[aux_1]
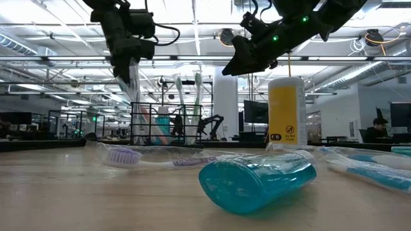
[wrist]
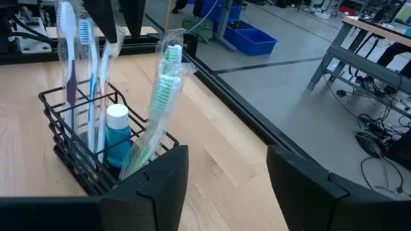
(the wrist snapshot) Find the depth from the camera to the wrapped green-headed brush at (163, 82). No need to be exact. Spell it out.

six inches

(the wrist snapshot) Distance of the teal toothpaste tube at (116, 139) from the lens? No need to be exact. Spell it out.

ten inches

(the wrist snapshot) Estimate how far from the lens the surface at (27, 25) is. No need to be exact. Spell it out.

eighteen inches

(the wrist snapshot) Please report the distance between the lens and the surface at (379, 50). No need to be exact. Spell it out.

one hundred eight inches

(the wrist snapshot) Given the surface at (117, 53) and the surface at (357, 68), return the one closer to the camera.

the surface at (117, 53)

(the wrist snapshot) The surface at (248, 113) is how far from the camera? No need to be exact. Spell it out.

seventeen inches

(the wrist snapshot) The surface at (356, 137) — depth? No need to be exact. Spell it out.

seventy-eight inches

